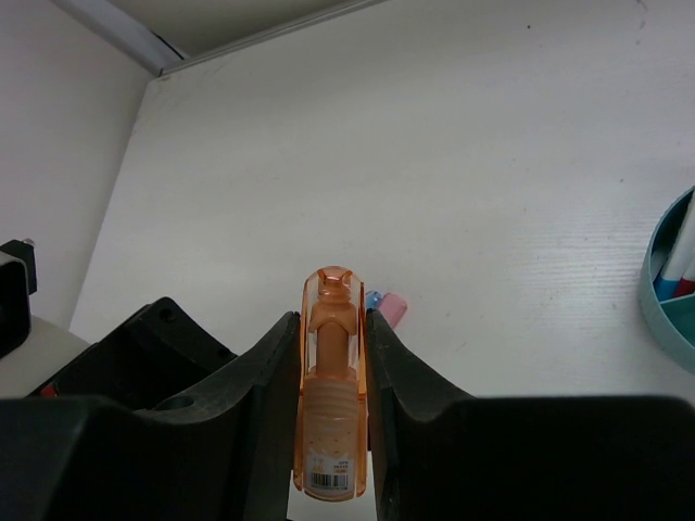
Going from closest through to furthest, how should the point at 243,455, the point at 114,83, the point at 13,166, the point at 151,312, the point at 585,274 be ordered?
the point at 243,455
the point at 151,312
the point at 585,274
the point at 13,166
the point at 114,83

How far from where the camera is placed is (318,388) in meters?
0.146

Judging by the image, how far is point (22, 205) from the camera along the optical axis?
0.690 m

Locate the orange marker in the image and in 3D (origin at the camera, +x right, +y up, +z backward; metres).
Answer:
(330, 418), at (-0.006, -0.053, -0.146)

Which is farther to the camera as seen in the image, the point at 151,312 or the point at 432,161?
the point at 432,161

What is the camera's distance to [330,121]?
59.1 cm

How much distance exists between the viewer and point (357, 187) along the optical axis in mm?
533

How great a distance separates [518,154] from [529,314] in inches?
6.70

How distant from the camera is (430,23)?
1.851 ft

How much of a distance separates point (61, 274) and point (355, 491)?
30.38 inches

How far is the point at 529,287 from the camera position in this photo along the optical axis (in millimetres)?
402

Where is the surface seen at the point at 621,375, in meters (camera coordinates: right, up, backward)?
(0.222, -0.091, -0.347)

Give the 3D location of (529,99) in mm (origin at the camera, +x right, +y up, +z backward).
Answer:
(195, 179, -462)

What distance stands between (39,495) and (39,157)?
0.869 meters

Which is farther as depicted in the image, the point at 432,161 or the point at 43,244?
the point at 43,244

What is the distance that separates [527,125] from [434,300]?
0.693 ft

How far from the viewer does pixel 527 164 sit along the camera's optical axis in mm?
441

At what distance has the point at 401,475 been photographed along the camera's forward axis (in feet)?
0.191
